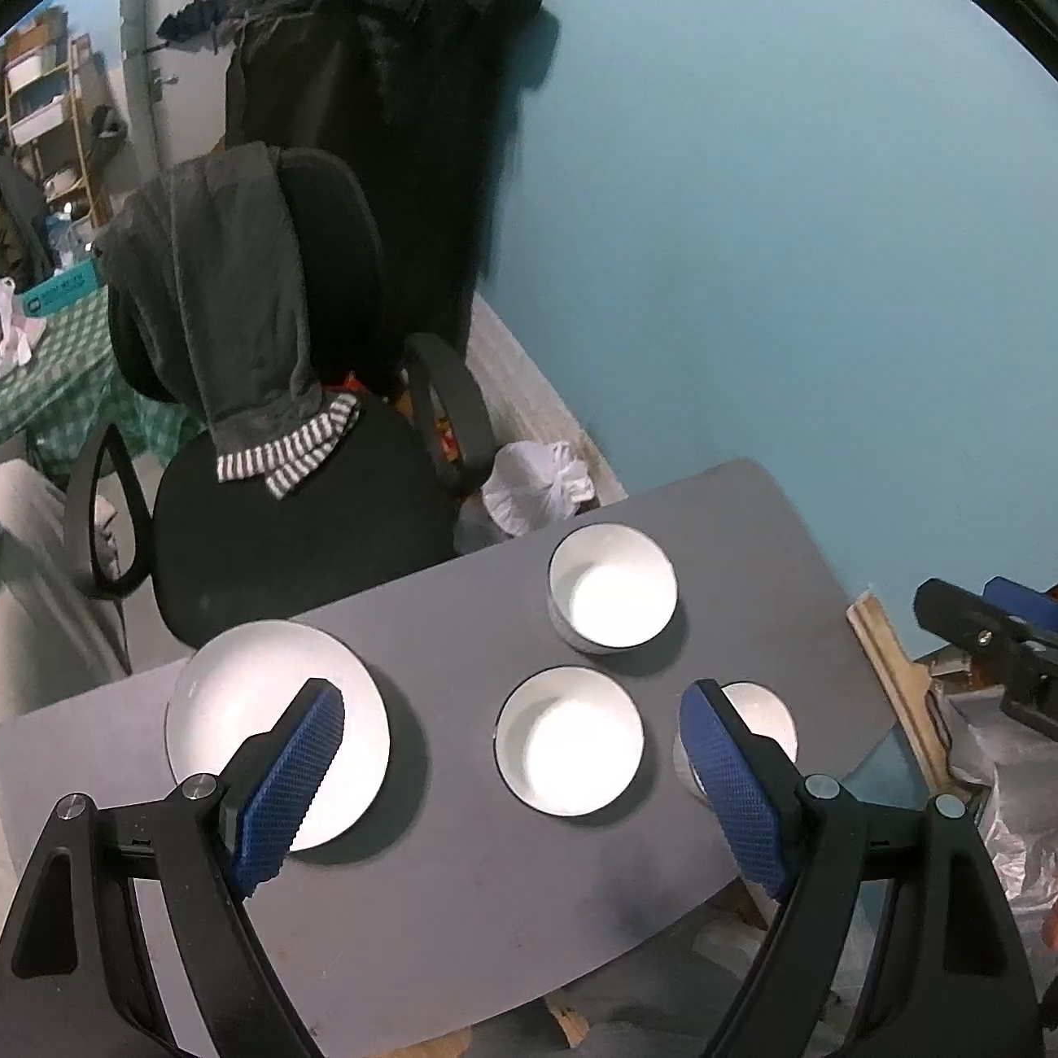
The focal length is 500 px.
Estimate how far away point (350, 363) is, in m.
0.728
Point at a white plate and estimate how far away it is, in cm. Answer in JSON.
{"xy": [247, 674], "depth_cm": 35.1}
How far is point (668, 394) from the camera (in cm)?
63.4
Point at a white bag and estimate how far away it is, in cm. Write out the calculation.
Pixel: (536, 487)
Endpoints: (483, 501), (584, 464)
Span in the image = sqrt((584 - 483)^2 + (501 - 464)^2) = 108 px
Real span: about 19.3 cm
Depth = focal length * real span / span in the image = 500 * 19.3 / 108 = 89.4 cm
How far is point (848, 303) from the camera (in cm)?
33.7
